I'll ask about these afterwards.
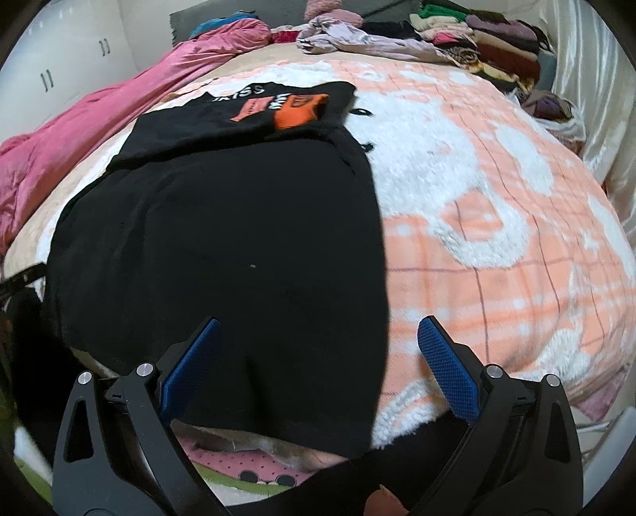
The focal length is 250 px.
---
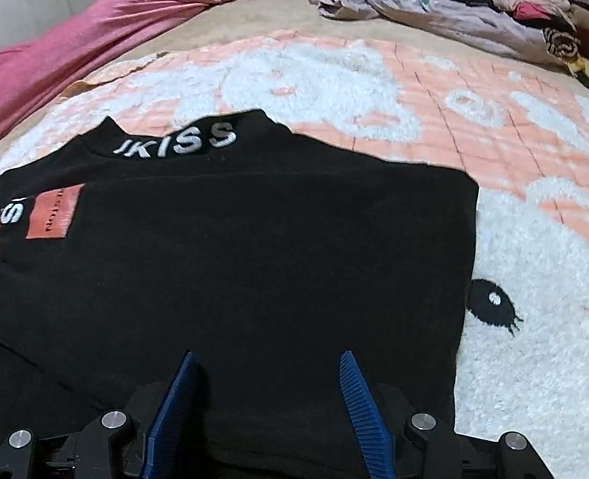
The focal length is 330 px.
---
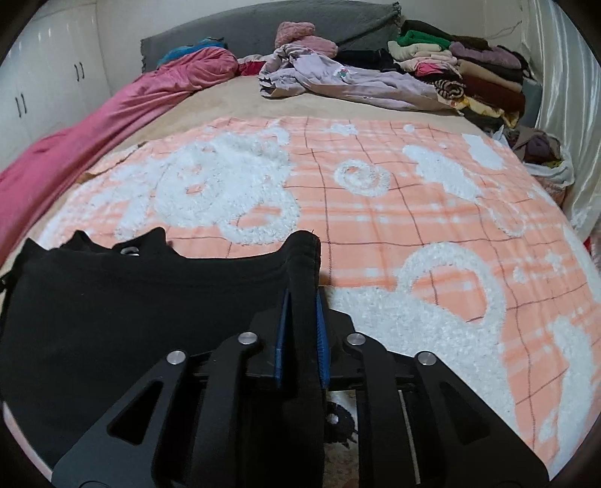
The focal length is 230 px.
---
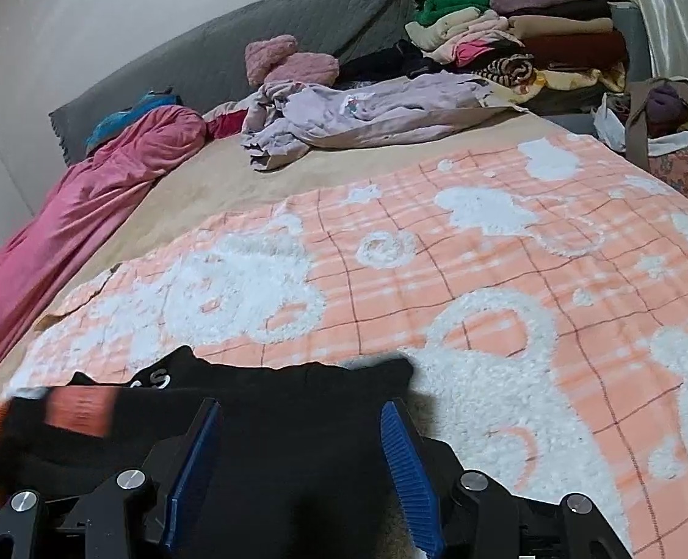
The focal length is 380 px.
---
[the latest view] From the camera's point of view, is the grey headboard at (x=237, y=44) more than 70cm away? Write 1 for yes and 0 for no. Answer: 1
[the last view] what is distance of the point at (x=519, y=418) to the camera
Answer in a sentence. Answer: The distance from the camera to the point at (x=519, y=418) is 19.0cm.
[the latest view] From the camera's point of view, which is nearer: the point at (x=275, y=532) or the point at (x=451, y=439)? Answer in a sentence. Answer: In the comparison between the point at (x=275, y=532) and the point at (x=451, y=439), the closer to the camera is the point at (x=275, y=532).
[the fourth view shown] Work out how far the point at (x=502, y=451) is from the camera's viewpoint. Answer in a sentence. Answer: The distance from the camera to the point at (x=502, y=451) comes out to 17.8cm.
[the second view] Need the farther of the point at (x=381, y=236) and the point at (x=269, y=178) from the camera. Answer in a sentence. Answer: Between the point at (x=381, y=236) and the point at (x=269, y=178), the object deeper in the scene is the point at (x=269, y=178).
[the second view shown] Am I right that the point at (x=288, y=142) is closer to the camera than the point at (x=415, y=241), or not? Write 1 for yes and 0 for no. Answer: 0
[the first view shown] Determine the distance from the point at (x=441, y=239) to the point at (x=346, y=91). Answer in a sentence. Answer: Going straight from the point at (x=441, y=239) to the point at (x=346, y=91) covers 26.7cm.
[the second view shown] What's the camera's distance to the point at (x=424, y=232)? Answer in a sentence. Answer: The depth of the point at (x=424, y=232) is 14.7cm.
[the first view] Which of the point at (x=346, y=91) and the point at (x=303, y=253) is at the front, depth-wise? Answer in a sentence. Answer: Between the point at (x=303, y=253) and the point at (x=346, y=91), the nearer to the camera turns out to be the point at (x=303, y=253).
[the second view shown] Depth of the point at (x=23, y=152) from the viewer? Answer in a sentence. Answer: Measured from the camera, the point at (x=23, y=152) is 30.5cm away.
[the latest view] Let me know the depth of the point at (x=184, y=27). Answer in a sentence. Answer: The point at (x=184, y=27) is at a depth of 162.3cm.
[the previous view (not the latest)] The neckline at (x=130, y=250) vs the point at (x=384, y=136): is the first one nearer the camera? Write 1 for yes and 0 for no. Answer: 1
